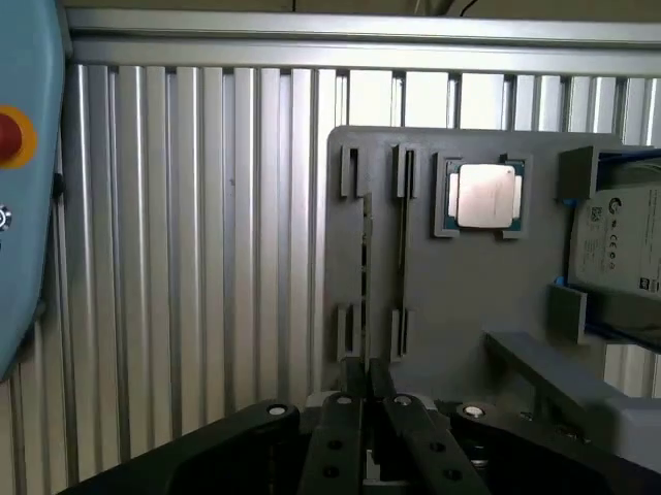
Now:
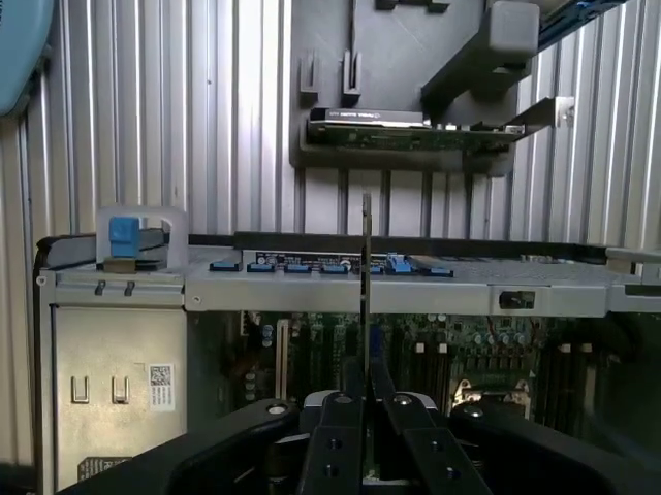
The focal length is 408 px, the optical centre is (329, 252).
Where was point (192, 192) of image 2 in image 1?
hidden
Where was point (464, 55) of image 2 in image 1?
[562, 409]
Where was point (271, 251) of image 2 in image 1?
out of view
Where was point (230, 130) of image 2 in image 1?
[252, 382]
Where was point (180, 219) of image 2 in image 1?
out of view
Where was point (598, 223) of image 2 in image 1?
out of view
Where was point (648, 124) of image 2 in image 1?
out of view
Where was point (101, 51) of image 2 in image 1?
[101, 294]
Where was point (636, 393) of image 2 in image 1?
out of view
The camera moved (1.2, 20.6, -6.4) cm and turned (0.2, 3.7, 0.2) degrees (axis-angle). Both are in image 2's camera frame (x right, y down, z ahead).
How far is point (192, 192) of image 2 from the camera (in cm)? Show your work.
Same point in image 1: hidden, so can't triangulate
Depth: about 36.1 cm
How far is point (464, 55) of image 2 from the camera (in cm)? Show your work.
Same point in image 1: (562, 409)
Lens distortion: small
Corrected for the turn = (562, 409) rotated by (-0.2, -3.7, -0.2) degrees = (529, 405)
Shift in y = 405 - 55 = 350 px
Pixels from centre = 405 - 252 = 153 px
Depth = (focal length * move down - pixels from centre * move ahead) / shift = (408 * 20.6 - 153 * (-6.4)) / 350 = (8404.8 - (-979.2)) / 350 = 9384 / 350 = 26.8 cm
